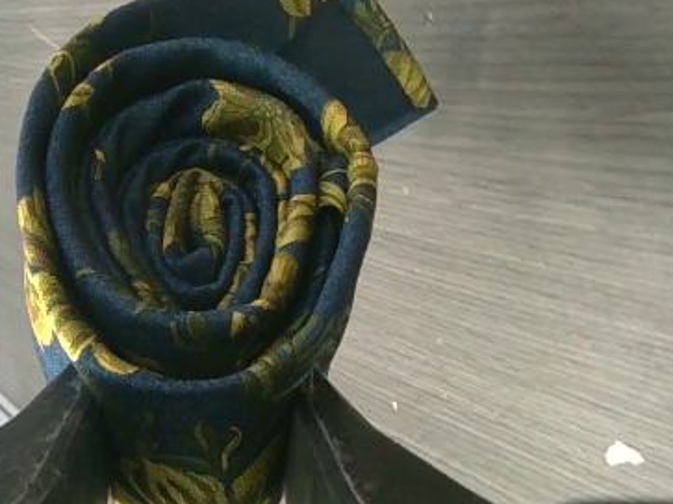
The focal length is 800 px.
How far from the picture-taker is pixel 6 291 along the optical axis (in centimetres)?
57.2

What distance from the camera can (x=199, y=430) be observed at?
11.6cm

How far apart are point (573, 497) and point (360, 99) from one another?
0.15 meters

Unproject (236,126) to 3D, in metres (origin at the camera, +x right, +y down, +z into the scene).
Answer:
(-0.017, -0.021, 0.136)

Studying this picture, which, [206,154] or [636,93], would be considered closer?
[206,154]

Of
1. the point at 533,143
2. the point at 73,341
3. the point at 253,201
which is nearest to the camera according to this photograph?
the point at 73,341

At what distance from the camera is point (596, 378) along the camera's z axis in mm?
225

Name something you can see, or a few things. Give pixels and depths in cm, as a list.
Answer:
- coil [199,241]: 13.3 cm

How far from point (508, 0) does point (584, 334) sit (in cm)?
8.9

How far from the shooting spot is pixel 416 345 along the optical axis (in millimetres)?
270

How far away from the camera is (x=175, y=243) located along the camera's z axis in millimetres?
131

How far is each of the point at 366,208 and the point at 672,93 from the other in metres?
0.10

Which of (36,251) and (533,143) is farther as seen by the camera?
(533,143)

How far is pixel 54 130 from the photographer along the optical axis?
0.13 meters

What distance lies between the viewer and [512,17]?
0.707 ft

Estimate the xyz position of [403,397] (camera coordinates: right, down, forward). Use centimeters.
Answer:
(2.2, 5.0, 28.2)

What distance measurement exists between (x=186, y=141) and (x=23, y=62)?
1.180 feet

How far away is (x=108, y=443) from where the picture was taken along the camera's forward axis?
120mm
